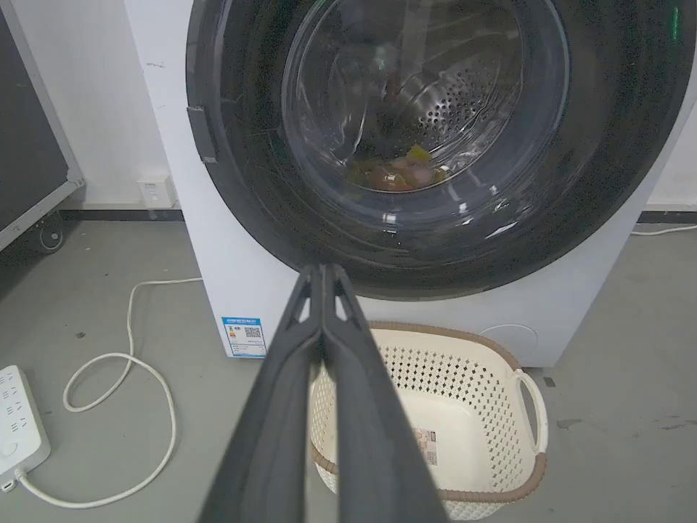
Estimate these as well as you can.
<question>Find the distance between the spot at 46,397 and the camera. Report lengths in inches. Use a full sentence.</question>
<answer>Seen from the camera, the spot at 46,397 lies at a depth of 25.4 inches.</answer>
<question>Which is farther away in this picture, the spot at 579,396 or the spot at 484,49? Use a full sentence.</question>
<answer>Of the spot at 579,396 and the spot at 484,49, the one farther from the camera is the spot at 579,396.</answer>
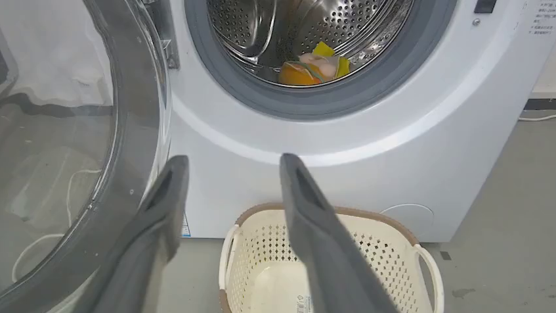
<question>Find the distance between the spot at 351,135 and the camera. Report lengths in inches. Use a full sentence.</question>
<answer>Seen from the camera, the spot at 351,135 lies at a depth of 21.0 inches.</answer>
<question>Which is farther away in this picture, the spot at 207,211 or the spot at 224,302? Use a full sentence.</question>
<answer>Of the spot at 207,211 and the spot at 224,302, the one farther from the camera is the spot at 207,211.</answer>
